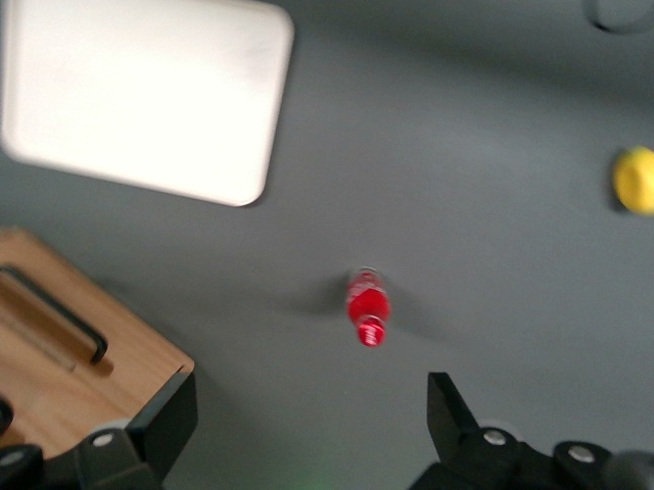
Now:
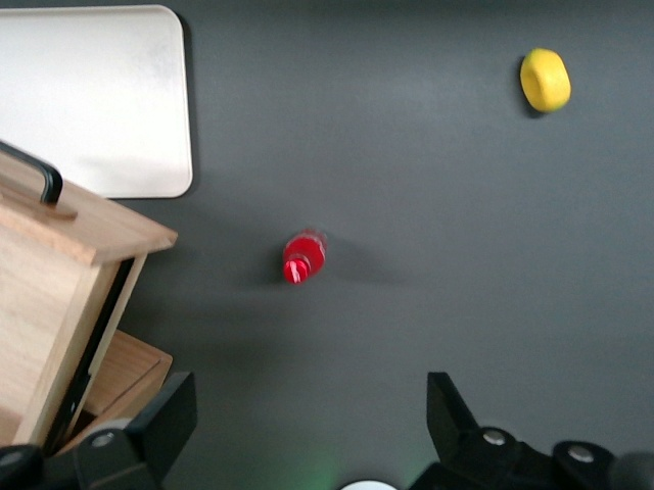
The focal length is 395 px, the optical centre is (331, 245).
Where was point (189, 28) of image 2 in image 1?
[299, 36]
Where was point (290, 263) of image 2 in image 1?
[366, 324]
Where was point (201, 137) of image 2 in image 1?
[280, 151]
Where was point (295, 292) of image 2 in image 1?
[336, 327]
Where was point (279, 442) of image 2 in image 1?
[280, 466]
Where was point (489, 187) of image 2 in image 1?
[555, 269]
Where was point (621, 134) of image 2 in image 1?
out of view
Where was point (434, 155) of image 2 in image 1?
[510, 226]
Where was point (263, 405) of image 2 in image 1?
[273, 428]
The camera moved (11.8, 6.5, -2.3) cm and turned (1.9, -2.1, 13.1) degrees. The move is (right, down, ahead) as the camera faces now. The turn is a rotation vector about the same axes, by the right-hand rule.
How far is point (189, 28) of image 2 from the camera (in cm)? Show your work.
In image 1: (299, 36)
Lens distortion: small
With the camera's turn undone = (299, 36) rotated by (-1.9, 2.1, -13.1) degrees = (270, 64)
Shift in x = 270 − 189 = 81 px
Pixels from centre = 270 − 331 = -61 px
Depth = (focal length × move right − pixels from centre × move ahead) ÷ shift = (395 × 11.8 − (-61) × (-2.3)) ÷ 81 = (4661 − 140.3) ÷ 81 = 4520.7 ÷ 81 = 55.8 cm
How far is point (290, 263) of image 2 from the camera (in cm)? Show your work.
In image 1: (366, 324)
Lens distortion: small
With the camera's turn undone = (366, 324) rotated by (-1.9, 2.1, -13.1) degrees = (400, 326)
Shift in x = 400 − 290 = 110 px
Pixels from centre = 400 − 331 = 69 px
Depth = (focal length × move right − pixels from centre × move ahead) ÷ shift = (395 × 11.8 − 69 × (-2.3)) ÷ 110 = (4661 − (-158.7)) ÷ 110 = 4819.7 ÷ 110 = 43.8 cm
